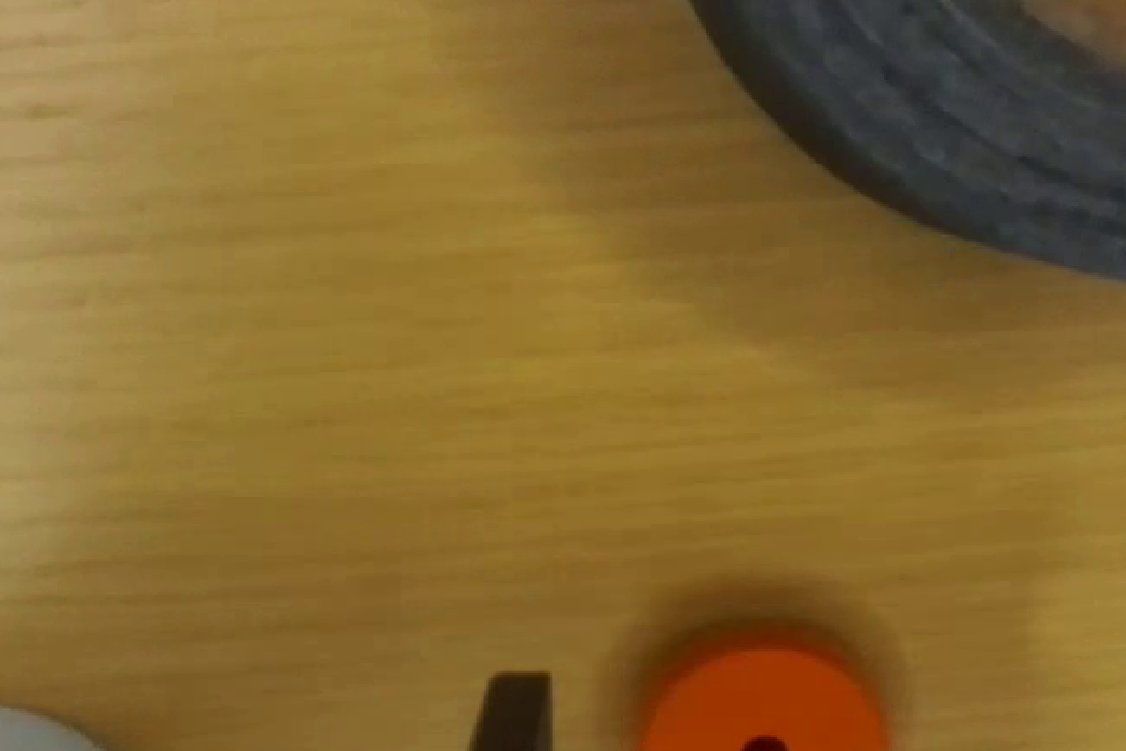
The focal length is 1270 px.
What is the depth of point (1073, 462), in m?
0.182
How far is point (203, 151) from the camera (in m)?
0.169
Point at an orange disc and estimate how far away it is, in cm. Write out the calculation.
Location: (767, 713)
Opposite edges: (632, 744), (889, 744)
Size in pixels = 889 - 632 = 257 px
True size ≈ 3.8 cm
Distance = focal length * true size / size in pixels = 1270 * 3.8 / 257 = 18.8 cm
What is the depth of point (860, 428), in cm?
18.0
